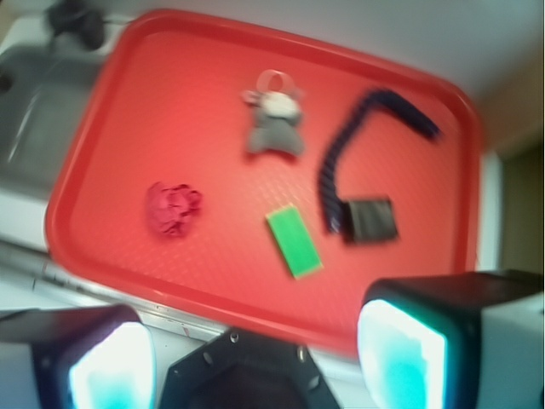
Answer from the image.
the red paper width across: 5.0cm
distance from the tray seen at (153, 94) to the red paper seen at (172, 207): 12.7cm
